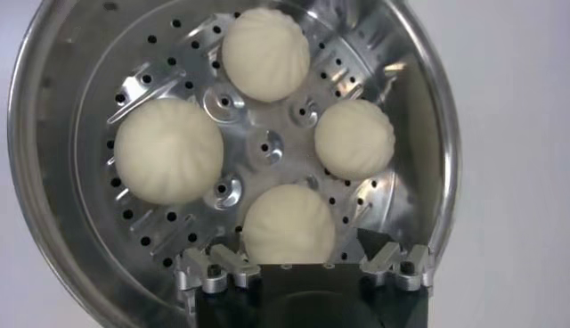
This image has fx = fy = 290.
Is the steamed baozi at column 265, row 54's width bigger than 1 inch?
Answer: yes
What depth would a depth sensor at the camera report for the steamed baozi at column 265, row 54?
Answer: approximately 8.7 inches
